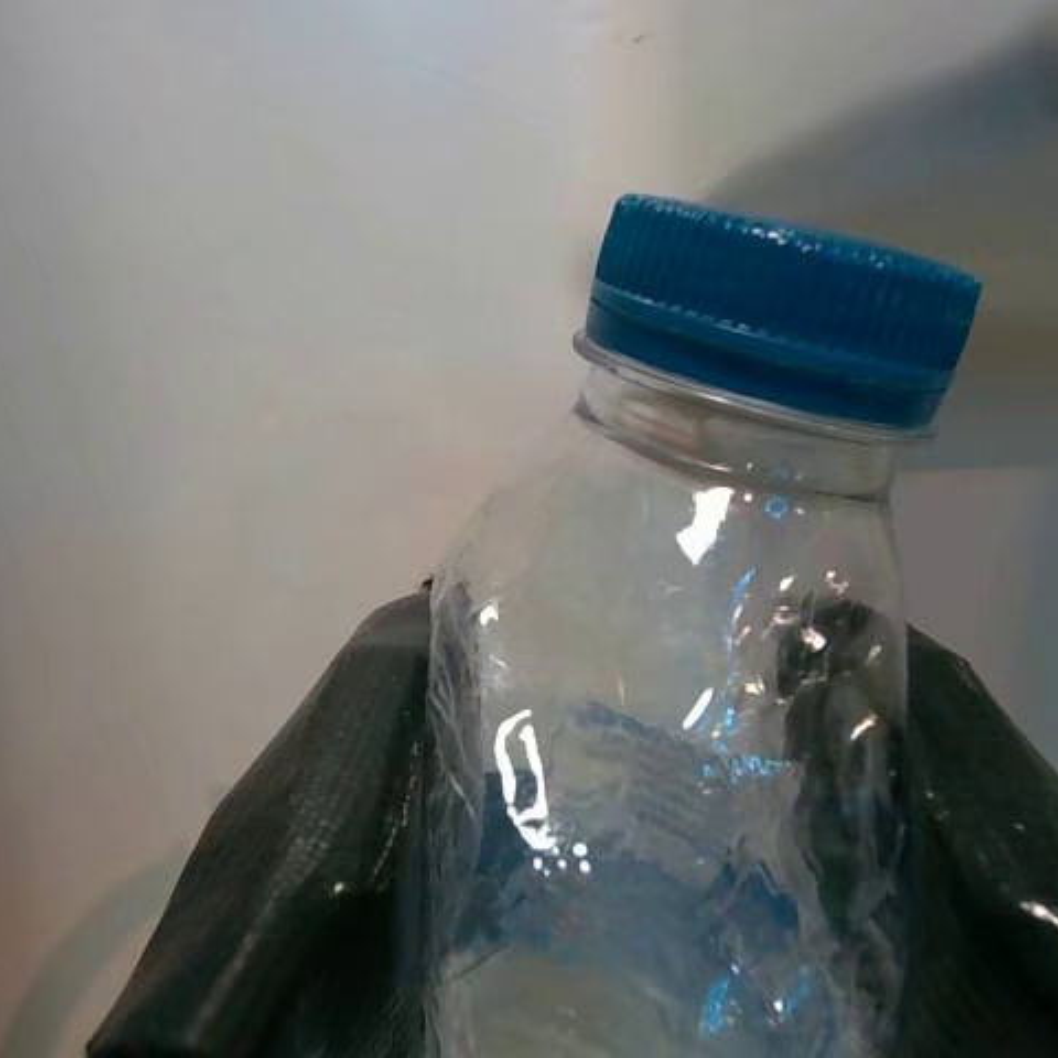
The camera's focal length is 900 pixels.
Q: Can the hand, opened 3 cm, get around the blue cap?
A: Yes.
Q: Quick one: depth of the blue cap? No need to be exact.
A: 7 cm.
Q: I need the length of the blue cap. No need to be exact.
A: 3 cm.
